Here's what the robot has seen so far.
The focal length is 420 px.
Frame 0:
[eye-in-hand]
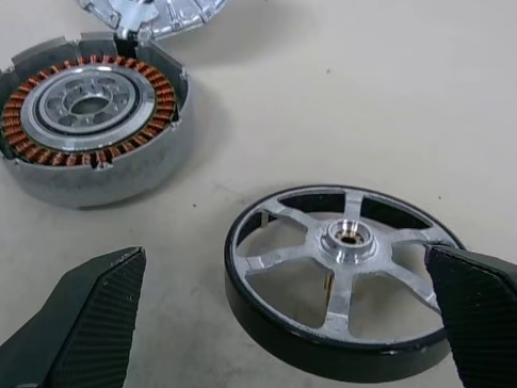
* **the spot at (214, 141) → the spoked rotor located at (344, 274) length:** 10.2 cm
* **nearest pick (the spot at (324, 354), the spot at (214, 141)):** the spot at (324, 354)
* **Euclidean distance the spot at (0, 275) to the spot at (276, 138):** 13.6 cm
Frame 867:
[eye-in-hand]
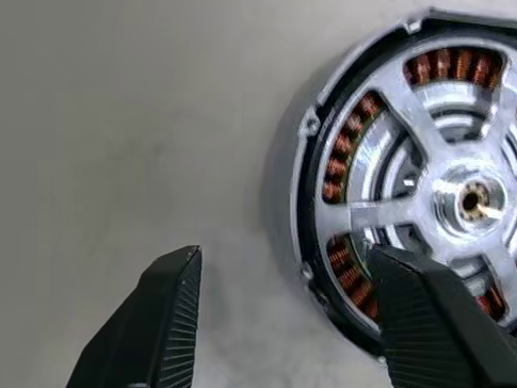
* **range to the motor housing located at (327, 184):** 11.6 cm
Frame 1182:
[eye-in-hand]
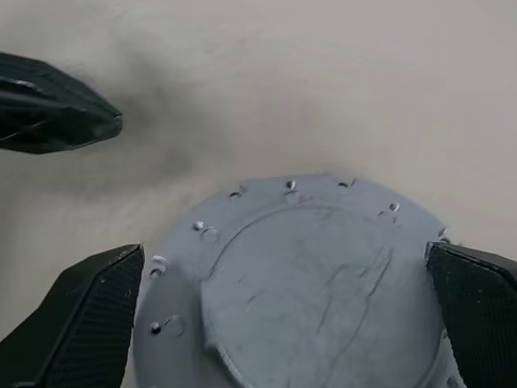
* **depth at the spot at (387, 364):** 9.0 cm
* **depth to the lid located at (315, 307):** 9.8 cm
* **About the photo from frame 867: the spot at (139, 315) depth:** 7.0 cm
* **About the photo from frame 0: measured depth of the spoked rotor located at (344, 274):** 13.8 cm
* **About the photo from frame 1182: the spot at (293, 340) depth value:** 9.5 cm
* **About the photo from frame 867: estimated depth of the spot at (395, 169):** 11.6 cm
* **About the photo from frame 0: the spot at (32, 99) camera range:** 19.0 cm
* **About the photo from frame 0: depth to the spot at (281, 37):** 26.6 cm
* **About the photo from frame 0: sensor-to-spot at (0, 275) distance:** 15.9 cm
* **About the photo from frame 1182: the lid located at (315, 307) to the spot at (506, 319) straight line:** 3.9 cm
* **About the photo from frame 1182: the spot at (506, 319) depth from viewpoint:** 7.2 cm
